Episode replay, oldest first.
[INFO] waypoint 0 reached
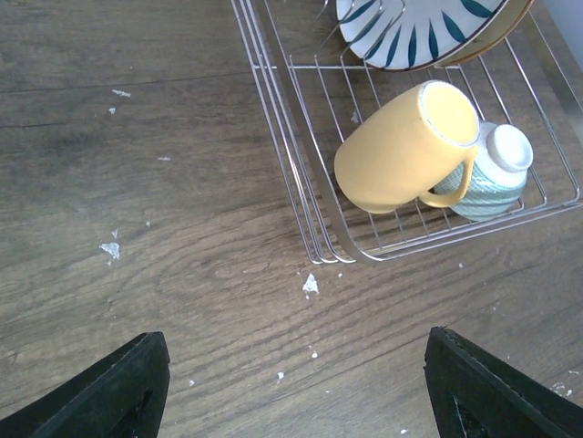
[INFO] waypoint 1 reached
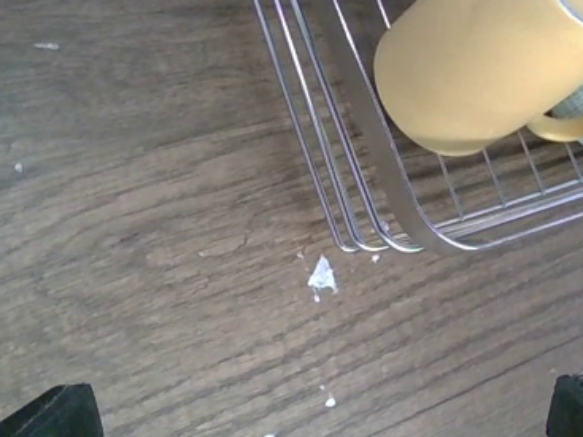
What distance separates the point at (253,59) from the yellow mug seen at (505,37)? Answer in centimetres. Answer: 13.3 cm
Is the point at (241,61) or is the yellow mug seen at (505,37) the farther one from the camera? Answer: Probably the point at (241,61).
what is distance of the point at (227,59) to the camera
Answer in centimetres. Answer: The camera is 31.5 cm from the point at (227,59).
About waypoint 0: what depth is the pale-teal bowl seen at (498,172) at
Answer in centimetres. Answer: Around 33.8 cm.
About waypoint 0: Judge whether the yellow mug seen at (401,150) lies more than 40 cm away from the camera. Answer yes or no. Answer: No
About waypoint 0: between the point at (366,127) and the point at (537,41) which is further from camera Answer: The point at (537,41) is deeper.
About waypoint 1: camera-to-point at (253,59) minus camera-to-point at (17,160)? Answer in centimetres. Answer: 5.0 cm, approximately.
